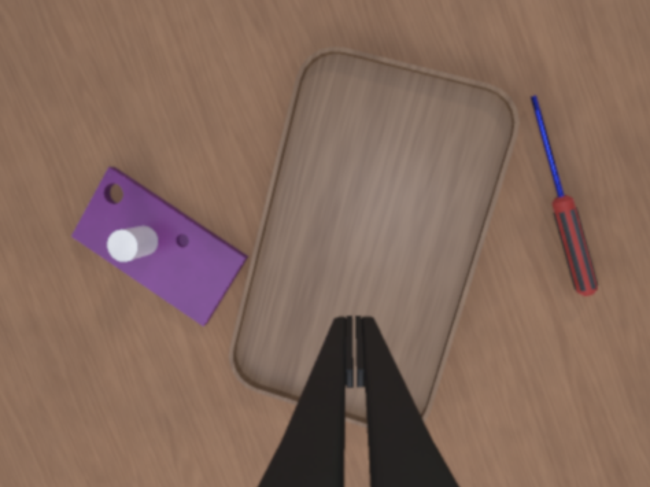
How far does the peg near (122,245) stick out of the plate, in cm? 2.8
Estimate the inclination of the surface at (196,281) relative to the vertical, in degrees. 90
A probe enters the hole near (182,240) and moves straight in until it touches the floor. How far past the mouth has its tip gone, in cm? 0.5
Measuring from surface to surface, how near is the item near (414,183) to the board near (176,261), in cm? 0.6
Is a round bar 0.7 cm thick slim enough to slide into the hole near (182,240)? yes
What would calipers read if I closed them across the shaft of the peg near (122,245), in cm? 2.3
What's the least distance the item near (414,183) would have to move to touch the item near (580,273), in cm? 1.1
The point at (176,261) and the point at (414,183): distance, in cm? 19.7
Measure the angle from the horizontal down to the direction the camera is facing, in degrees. 77
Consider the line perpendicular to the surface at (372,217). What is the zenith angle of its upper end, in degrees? 0
